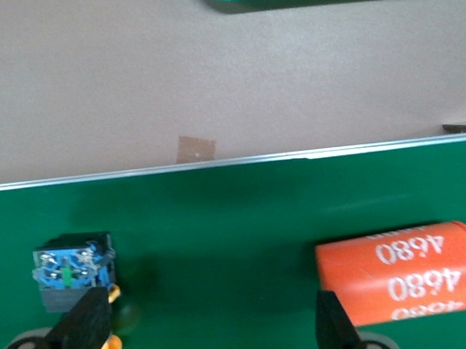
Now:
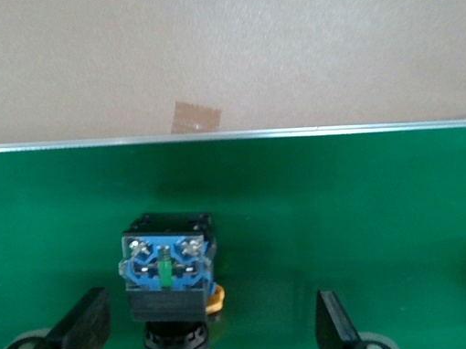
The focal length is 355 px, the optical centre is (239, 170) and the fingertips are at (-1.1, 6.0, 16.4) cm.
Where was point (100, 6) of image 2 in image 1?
[116, 66]
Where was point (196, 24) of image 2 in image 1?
[192, 75]
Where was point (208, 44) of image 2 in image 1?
[202, 89]
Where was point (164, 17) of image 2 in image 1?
[166, 71]
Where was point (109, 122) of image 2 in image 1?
[126, 156]
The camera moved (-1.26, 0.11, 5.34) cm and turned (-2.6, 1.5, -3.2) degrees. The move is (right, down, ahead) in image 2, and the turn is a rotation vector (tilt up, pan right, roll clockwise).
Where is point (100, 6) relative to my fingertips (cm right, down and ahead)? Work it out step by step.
Match in image 1: (116, 66)
Lens distortion: small
With the camera's turn undone = (116, 66) rotated by (2.6, -1.5, 3.2) degrees = (110, 40)
Disparity in y = 40 − 6 = 34 px
Pixels from centre = 40 − 170 = -130 px
Depth = (focal length × move down − pixels from centre × move ahead) ÷ disparity = (355 × 0.11 − (-130) × 5.34) ÷ 34 = (39.05 − (-694.2)) ÷ 34 = 733.25 ÷ 34 = 21.6 cm
Right of the camera ≈ -8.6 cm
Down from the camera ≈ -10.1 cm
Offset = (right, down, depth) − fingertips = (-8.6, -10.1, 21.6) − (-1.1, 6.0, 16.4) = (-7.5, -16.1, 5.2) cm
Is that point where the fingertips would close? no
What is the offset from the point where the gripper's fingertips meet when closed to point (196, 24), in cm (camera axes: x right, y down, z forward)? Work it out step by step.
Match in image 1: (192, 75)
Lens distortion: small
With the camera's turn undone = (192, 75) rotated by (2.6, -1.5, 3.2) degrees = (188, 54)
Disparity in y = 54 − 24 = 30 px
Pixels from centre = 54 − 170 = -116 px
Depth = (focal length × move down − pixels from centre × move ahead) ÷ disparity = (355 × 0.11 − (-116) × 5.34) ÷ 30 = (39.05 − (-619.44)) ÷ 30 = 658.49 ÷ 30 = 21.9 cm
Right of the camera = (x − centre x) × depth ÷ focal length = (196 − 239) × 21.9 ÷ 355 = -2.7 cm
Down from the camera = (y − centre y) × depth ÷ focal length = (24 − 170) × 21.9 ÷ 355 = -9.0 cm
Offset = (right, down, depth) − fingertips = (-2.7, -9.0, 21.9) − (-1.1, 6.0, 16.4) = (-1.6, -15.0, 5.5) cm
Is that point where the fingertips would close? no
